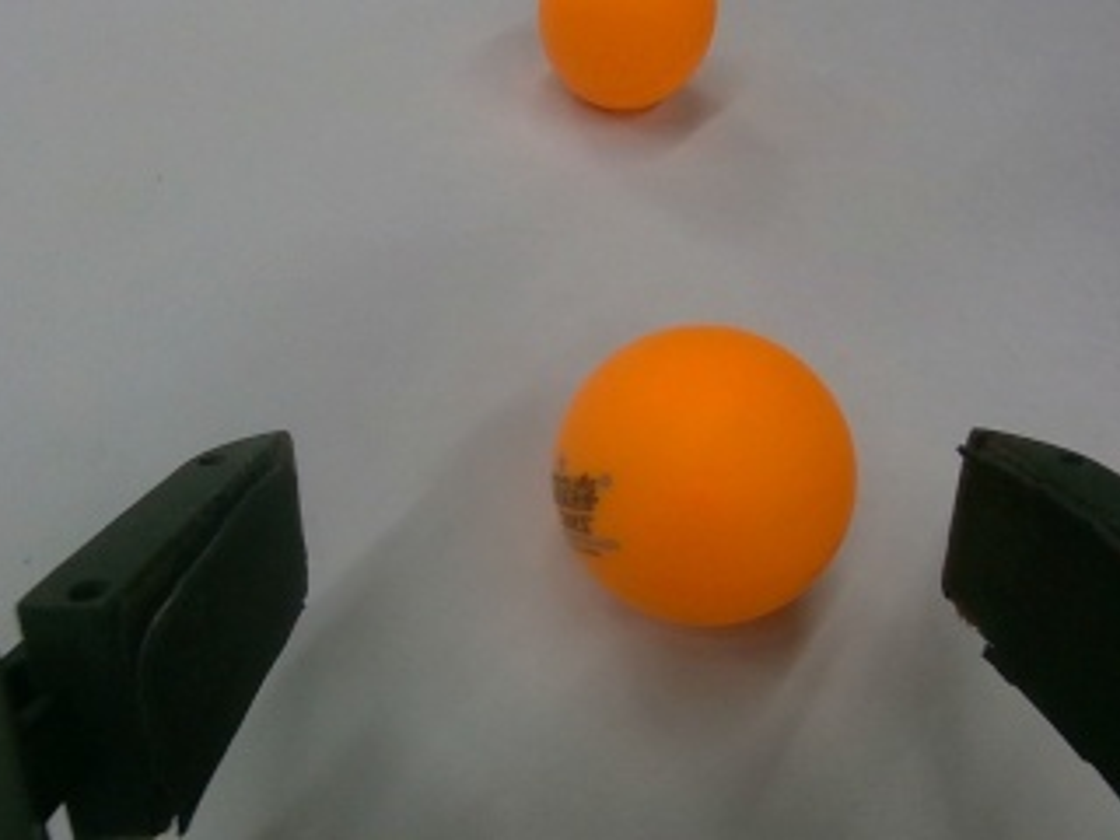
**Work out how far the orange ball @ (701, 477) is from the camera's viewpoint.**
87 millimeters

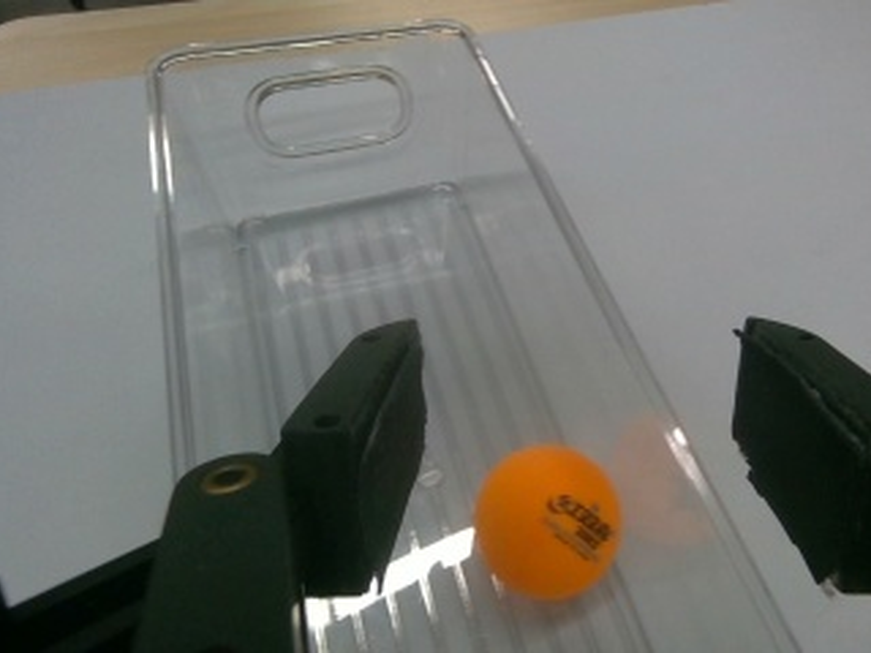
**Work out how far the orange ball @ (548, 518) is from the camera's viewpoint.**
142 millimeters

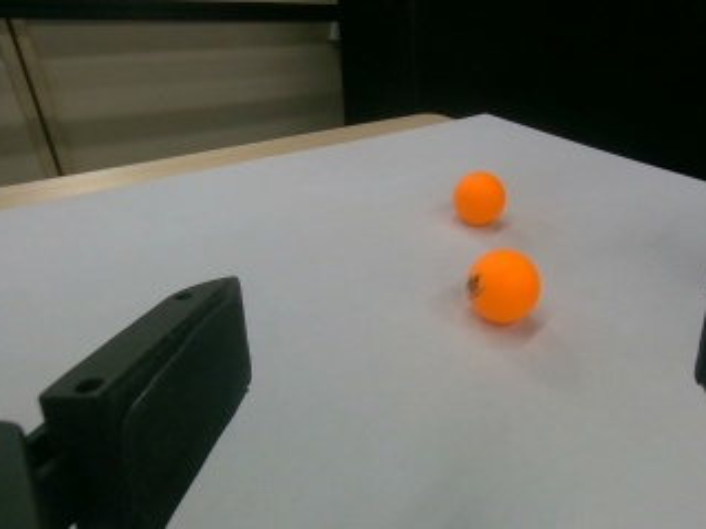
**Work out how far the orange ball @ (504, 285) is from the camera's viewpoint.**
247 millimeters

